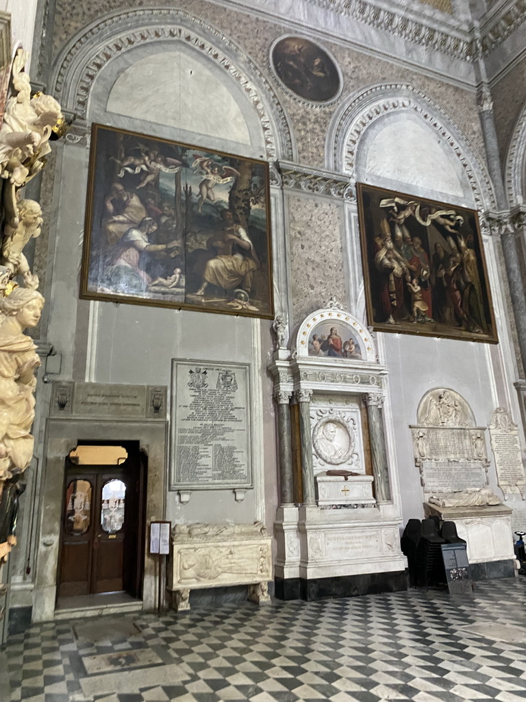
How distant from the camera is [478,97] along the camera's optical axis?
1317 cm

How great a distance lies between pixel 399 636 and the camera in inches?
226

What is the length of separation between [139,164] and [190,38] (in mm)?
3045

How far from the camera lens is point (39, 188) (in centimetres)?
805

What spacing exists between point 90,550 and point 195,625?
313 centimetres

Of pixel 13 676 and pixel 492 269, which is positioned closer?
pixel 13 676

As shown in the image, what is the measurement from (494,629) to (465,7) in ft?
46.4

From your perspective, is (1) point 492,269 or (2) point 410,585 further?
(1) point 492,269

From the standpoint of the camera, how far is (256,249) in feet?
31.6

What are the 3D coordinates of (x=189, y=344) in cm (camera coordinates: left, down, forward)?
(118, -10, 862)

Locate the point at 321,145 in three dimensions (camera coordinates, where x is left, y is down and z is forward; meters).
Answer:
(-1.19, -4.15, 10.87)

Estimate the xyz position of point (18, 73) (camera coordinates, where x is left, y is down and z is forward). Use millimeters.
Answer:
(1629, -1848, 3572)

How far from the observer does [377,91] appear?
1180cm

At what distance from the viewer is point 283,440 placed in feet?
28.6

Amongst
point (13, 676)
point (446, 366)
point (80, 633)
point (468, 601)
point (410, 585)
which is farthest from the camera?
point (446, 366)

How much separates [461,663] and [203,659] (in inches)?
92.7

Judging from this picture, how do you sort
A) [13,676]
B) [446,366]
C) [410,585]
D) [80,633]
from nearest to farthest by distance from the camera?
[13,676] → [80,633] → [410,585] → [446,366]

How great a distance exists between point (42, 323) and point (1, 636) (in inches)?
157

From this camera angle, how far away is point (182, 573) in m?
7.26

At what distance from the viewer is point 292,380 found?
893cm

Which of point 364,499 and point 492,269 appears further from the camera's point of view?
point 492,269

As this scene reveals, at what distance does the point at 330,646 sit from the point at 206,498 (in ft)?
10.4

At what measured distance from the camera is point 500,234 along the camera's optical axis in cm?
1236
